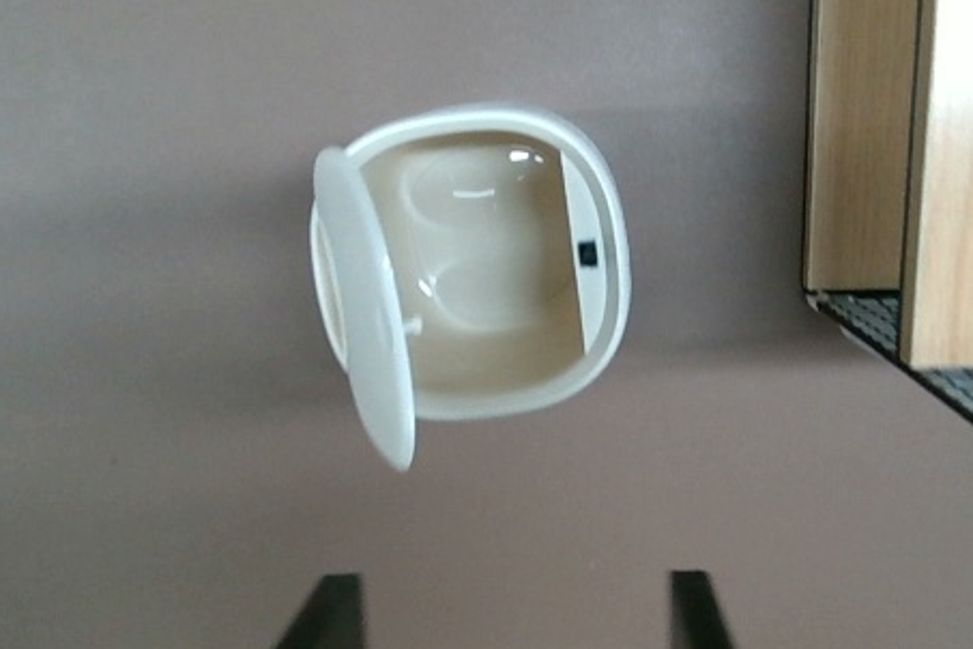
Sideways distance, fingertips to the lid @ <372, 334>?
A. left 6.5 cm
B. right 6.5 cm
A. left 6.5 cm
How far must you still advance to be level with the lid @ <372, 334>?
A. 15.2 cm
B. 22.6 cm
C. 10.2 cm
A. 15.2 cm
